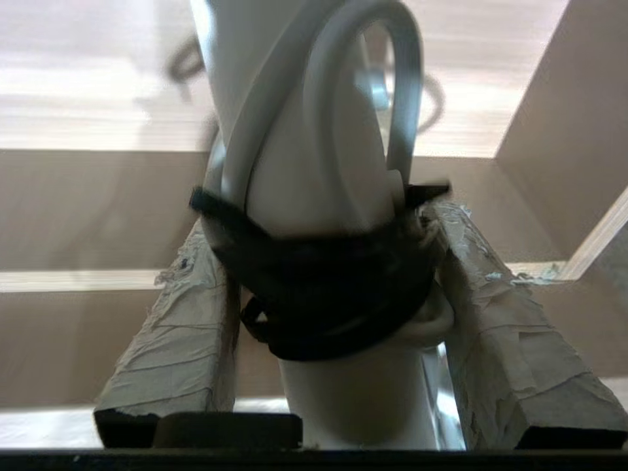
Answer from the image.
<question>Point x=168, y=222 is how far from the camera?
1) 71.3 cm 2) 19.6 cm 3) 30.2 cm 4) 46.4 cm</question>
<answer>3</answer>
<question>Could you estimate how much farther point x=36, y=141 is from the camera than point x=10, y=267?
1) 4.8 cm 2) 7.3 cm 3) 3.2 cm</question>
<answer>1</answer>
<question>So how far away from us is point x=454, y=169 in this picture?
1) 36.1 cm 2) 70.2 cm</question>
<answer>1</answer>
